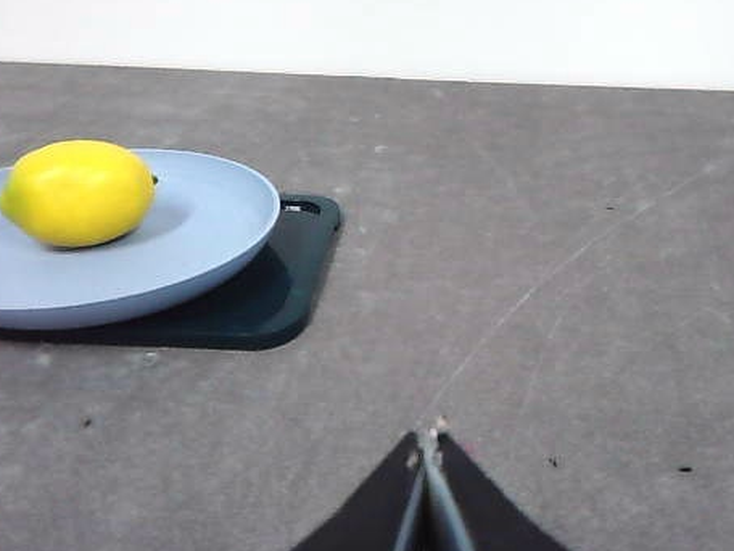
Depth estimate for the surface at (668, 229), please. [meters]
~0.45 m

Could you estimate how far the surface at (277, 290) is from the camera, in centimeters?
~39 cm

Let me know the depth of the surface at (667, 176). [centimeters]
~53 cm

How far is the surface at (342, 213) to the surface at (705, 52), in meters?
~0.44 m

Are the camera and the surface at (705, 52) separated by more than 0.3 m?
yes

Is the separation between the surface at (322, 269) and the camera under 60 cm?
yes

